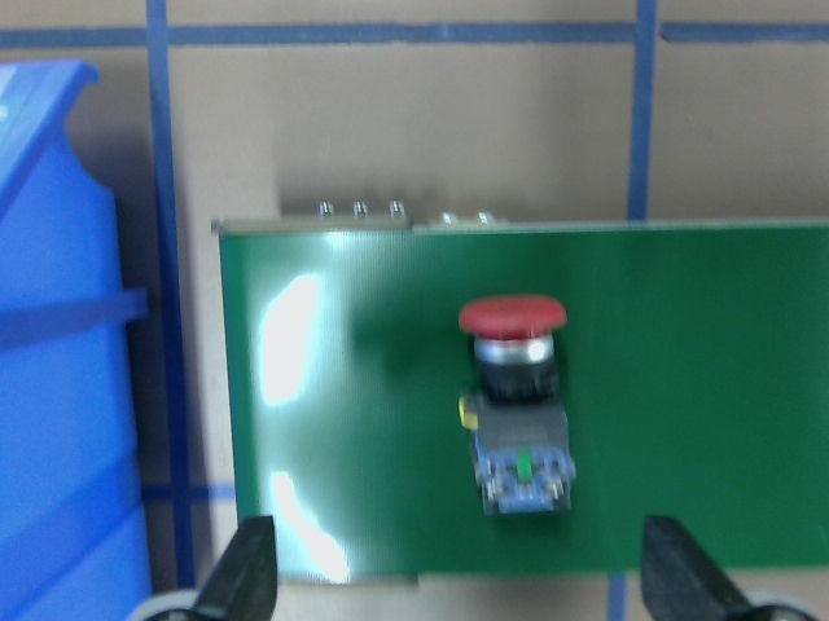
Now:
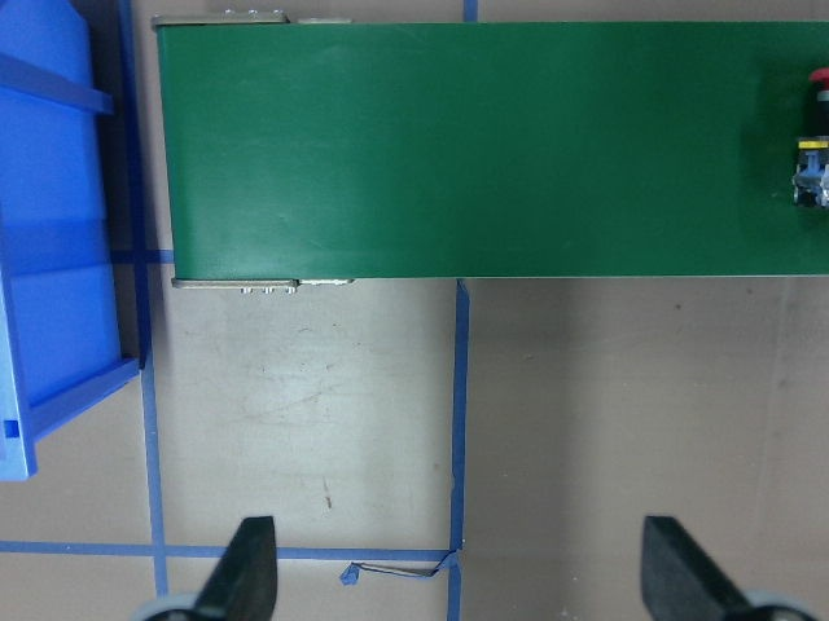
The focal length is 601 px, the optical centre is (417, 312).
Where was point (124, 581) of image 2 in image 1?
out of view
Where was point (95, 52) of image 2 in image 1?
[124, 229]
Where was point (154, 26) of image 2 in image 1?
[217, 232]
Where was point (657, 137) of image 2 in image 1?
out of view
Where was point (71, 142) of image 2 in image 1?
[93, 370]
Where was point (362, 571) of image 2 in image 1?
out of view
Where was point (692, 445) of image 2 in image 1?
out of view
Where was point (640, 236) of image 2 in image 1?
out of view
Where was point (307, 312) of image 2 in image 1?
hidden
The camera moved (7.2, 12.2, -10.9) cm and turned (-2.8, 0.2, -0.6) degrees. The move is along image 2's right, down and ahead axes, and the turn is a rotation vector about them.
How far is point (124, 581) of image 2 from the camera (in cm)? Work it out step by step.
Match in image 1: out of view, so can't triangulate
Depth ≈ 48.9 cm
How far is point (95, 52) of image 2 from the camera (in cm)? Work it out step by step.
Match in image 1: (124, 229)
Lens distortion: small
Without the rotation = (124, 229) rotated by (2.8, -0.2, 0.6) degrees = (120, 196)
Shift in y = 196 - 52 = 144 px
Pixels from centre = 196 - 312 = -116 px
Depth = (focal length * move down - pixels from centre * move ahead) / shift = (601 * 12.2 - (-116) * (-10.9)) / 144 = (7332.2 - 1264.4) / 144 = 6067.8 / 144 = 42.1 cm
